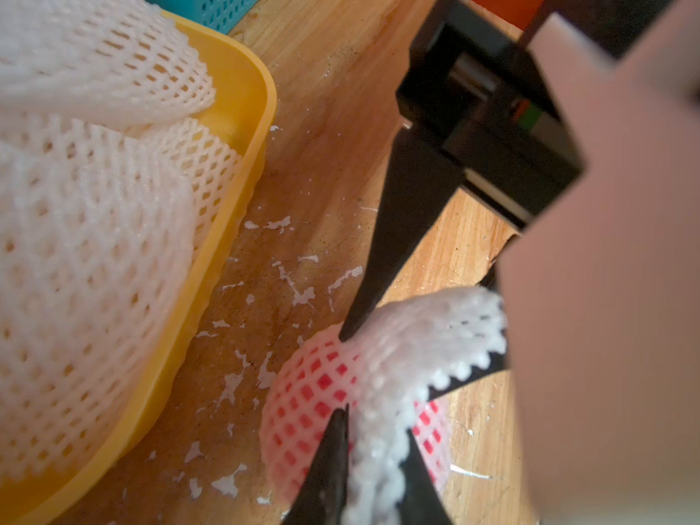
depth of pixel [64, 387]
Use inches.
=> 5.0 in.
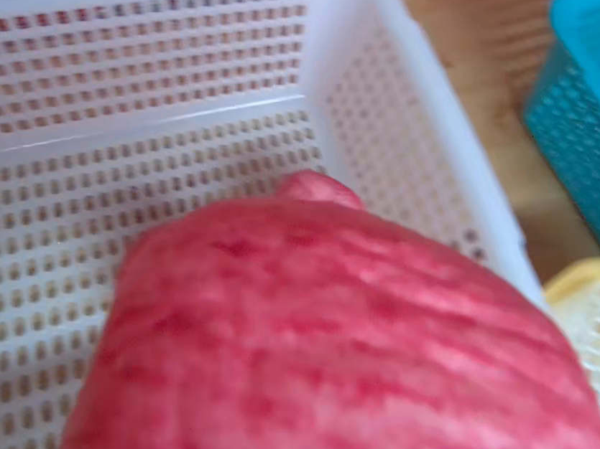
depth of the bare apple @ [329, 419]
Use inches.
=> 2.2 in.
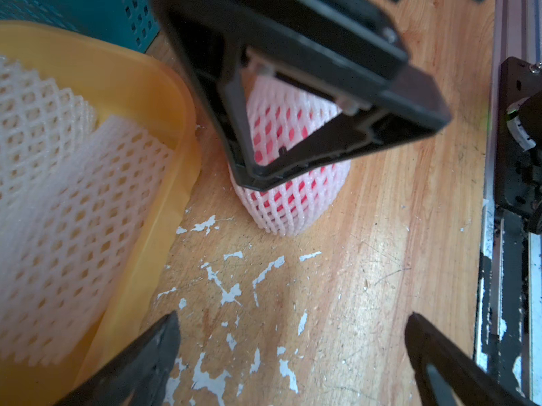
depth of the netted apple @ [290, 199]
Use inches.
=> 5.4 in.
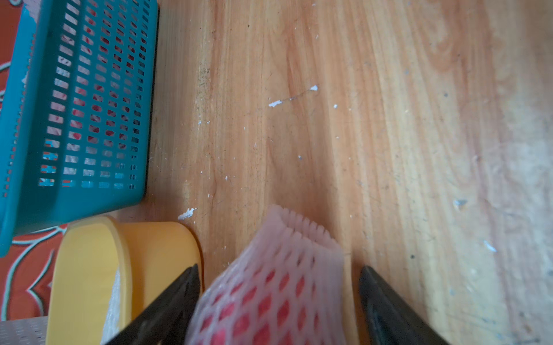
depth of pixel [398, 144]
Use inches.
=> 4.2 in.
